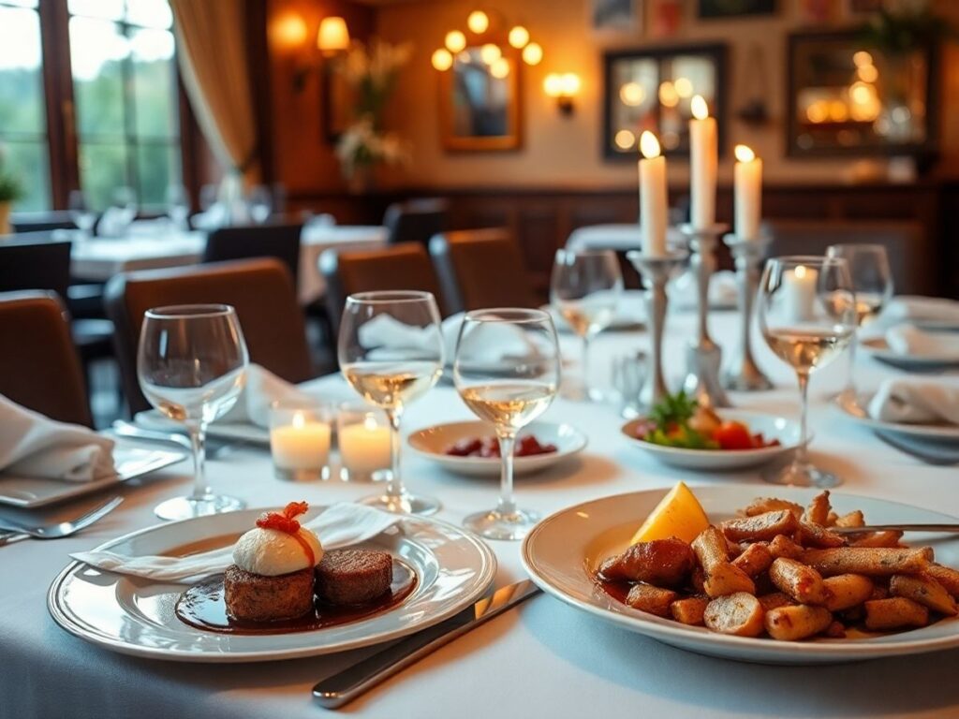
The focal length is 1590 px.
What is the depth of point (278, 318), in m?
1.981
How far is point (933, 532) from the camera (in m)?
1.069
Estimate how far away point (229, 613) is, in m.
0.974
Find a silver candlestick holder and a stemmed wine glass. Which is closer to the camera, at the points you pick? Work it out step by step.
Silver candlestick holder: at (704, 343), depth ≈ 161.7 cm
Stemmed wine glass: at (507, 395), depth ≈ 112.4 cm
Comparison: 112.4 < 161.7
Closer: stemmed wine glass
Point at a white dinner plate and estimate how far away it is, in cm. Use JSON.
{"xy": [177, 641], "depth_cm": 93.4}
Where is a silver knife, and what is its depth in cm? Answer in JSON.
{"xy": [416, 646], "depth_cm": 94.9}
